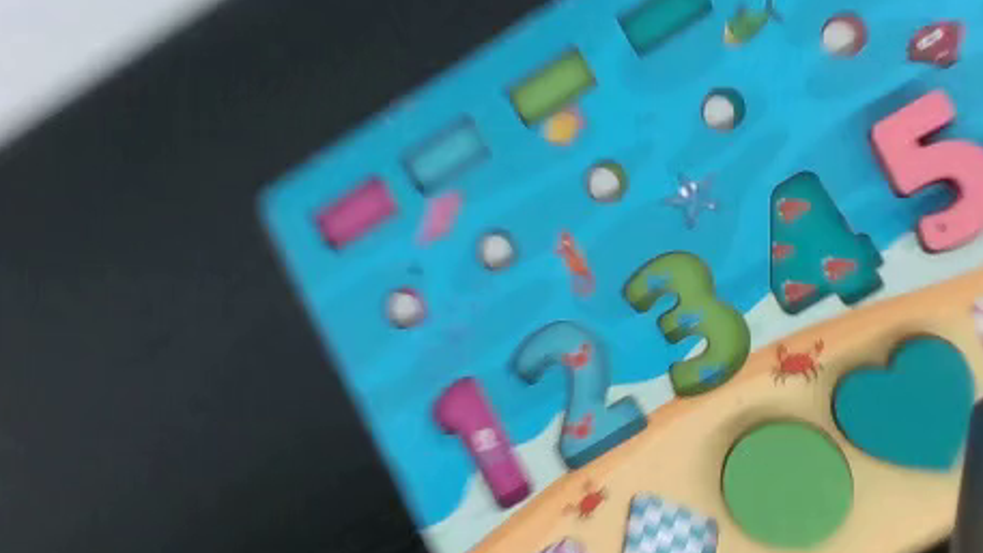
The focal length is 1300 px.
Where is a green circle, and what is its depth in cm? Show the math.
Location: (788, 478)
Edges: (723, 485), (850, 485)
Apparent size = 850 - 723 = 127 px
Physical size: about 3.4 cm
Distance from the camera = focal length * physical size / apparent size = 1300 * 3.4 / 127 = 34.8 cm
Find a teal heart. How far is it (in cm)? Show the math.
Location: (902, 414)
Edges: (890, 461), (914, 338)
Apparent size = sqrt((914 - 890)^2 + (461 - 338)^2) = 125 px
Physical size: about 3.4 cm
Distance from the camera = focal length * physical size / apparent size = 1300 * 3.4 / 125 = 35.4 cm
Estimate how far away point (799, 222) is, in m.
0.383
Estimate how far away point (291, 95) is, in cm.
44.5
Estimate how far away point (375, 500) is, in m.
0.415
